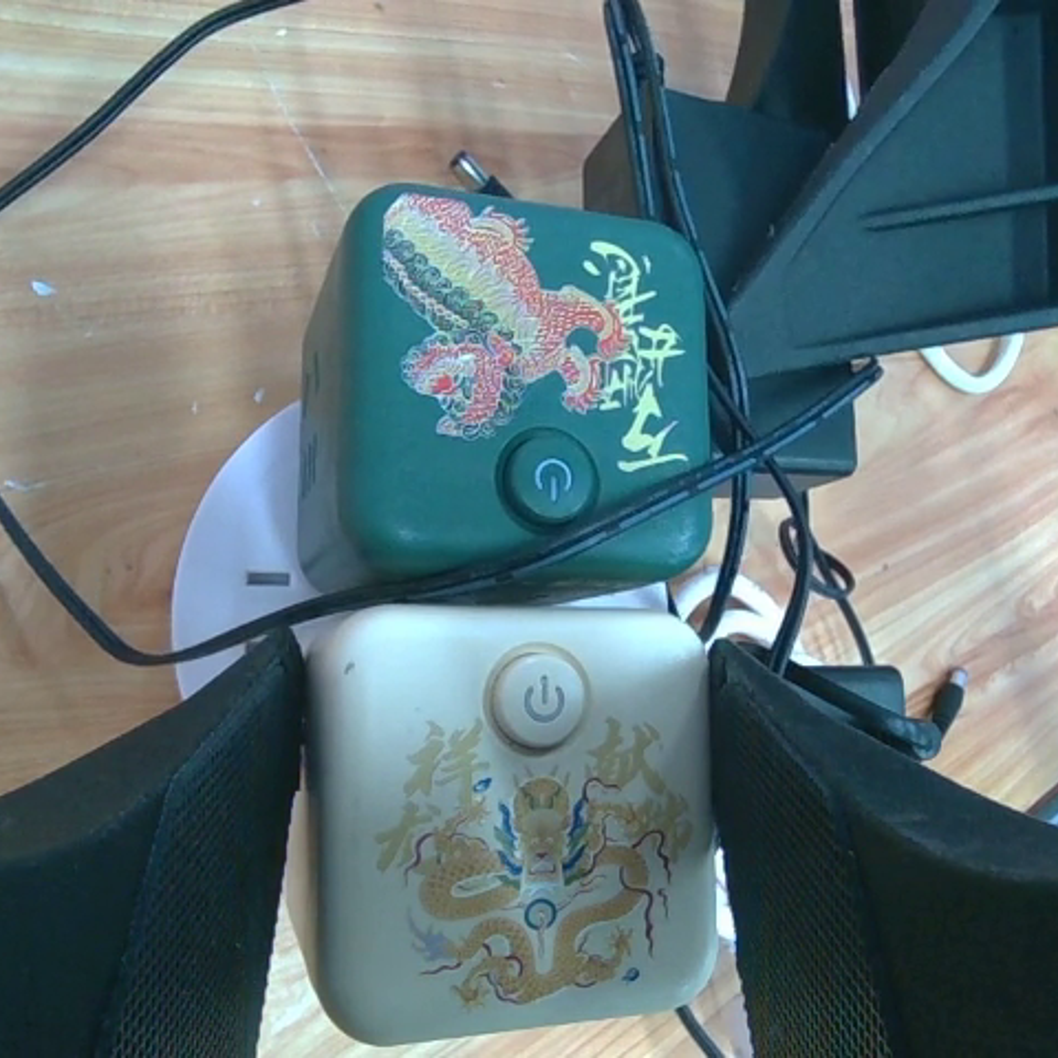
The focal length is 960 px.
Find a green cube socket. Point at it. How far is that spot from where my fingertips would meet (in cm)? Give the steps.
Where the fingertips would meet: pixel (512, 657), depth ≈ 14.9 cm
Green cube socket: pixel (503, 413), depth ≈ 13.1 cm
Ahead = object depth − fingertip depth = 13.1 − 14.9 = -1.8 cm
Right of the fingertips ≈ -0.1 cm
Down from the fingertips ≈ -3.6 cm
Total distance = √(ahead² + right² + down²) = √((-1.8)² + (-0.1)² + (-3.6)²) = 4.0 cm
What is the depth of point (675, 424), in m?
0.140
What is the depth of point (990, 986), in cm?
6.1
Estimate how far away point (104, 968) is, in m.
0.073
